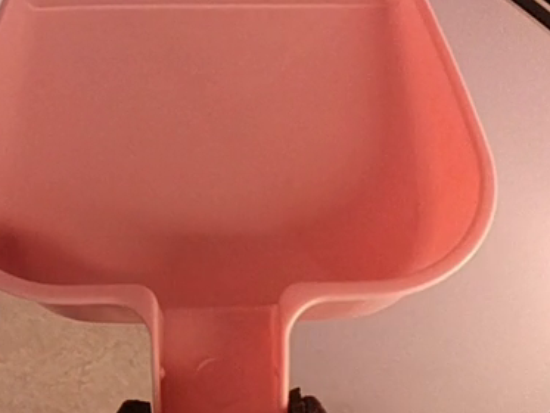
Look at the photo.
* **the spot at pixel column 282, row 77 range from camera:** 16.4cm
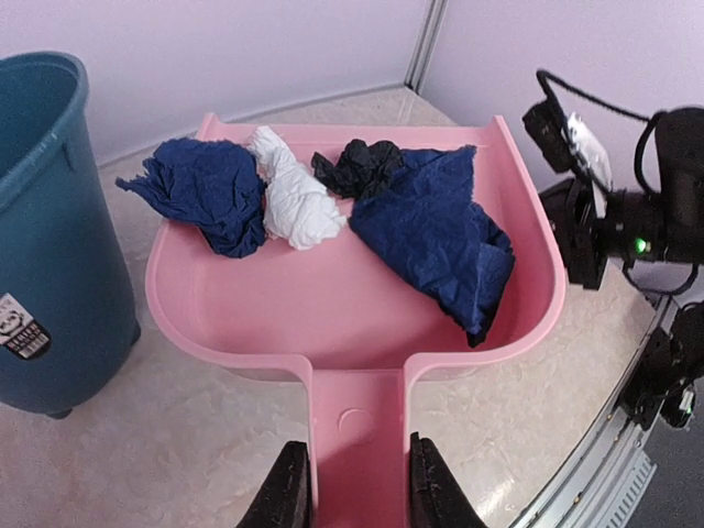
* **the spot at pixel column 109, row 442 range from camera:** 30.0cm
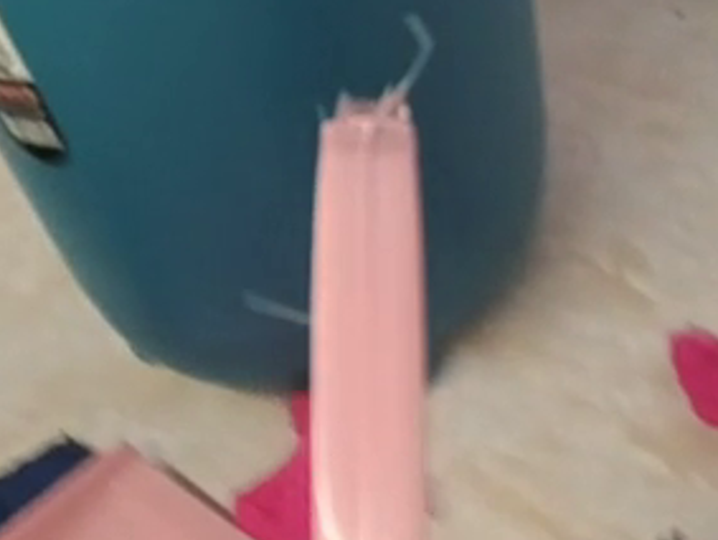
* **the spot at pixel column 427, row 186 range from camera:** 44.1cm
